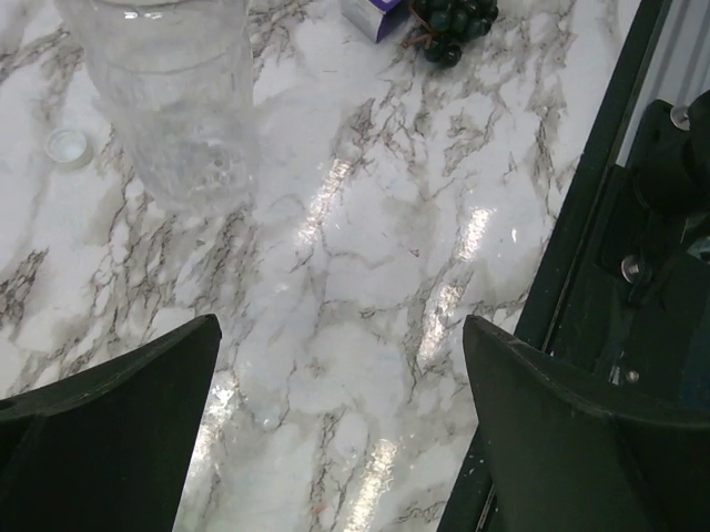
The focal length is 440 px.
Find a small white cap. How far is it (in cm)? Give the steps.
Position in the image: (68, 146)
Opposite edges: (55, 161), (83, 134)
Size in the image = √((83 − 55)² + (161 − 134)²) = 39 px
Real size ≈ 3.2 cm
Distance = focal length × real size / size in the image = 440 × 3.2 / 39 = 36.1 cm
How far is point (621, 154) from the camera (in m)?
0.44
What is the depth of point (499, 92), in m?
0.43
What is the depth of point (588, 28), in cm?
46.3
